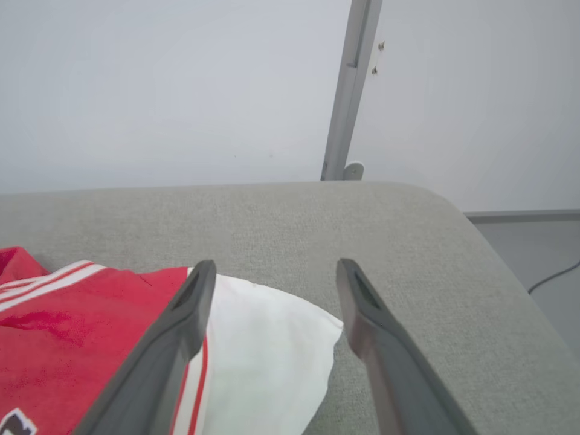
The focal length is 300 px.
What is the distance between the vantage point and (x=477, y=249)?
348 mm

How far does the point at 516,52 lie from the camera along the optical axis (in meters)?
0.542

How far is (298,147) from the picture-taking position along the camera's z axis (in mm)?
537

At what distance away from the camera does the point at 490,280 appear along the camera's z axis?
12.32 inches

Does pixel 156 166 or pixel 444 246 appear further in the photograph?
pixel 156 166

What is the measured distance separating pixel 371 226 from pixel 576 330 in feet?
2.251

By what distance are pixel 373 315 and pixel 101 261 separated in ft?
0.905

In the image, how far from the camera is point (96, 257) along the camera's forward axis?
0.273 meters

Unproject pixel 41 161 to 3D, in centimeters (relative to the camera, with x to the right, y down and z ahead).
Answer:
(-42.1, -9.6, 47.1)

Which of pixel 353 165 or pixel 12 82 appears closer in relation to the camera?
pixel 12 82

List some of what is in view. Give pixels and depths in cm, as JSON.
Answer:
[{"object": "metal post", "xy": [350, 90], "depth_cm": 55.0}]

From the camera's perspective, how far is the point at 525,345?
10.28 inches

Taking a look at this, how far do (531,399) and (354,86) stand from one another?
1.623 feet

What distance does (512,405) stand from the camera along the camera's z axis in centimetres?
22.3

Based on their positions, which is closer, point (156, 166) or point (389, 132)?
point (156, 166)

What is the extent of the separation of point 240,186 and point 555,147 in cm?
75.2

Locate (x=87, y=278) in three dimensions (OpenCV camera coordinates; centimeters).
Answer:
(-14.3, 4.4, 20.1)

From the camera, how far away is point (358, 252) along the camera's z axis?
0.314 metres
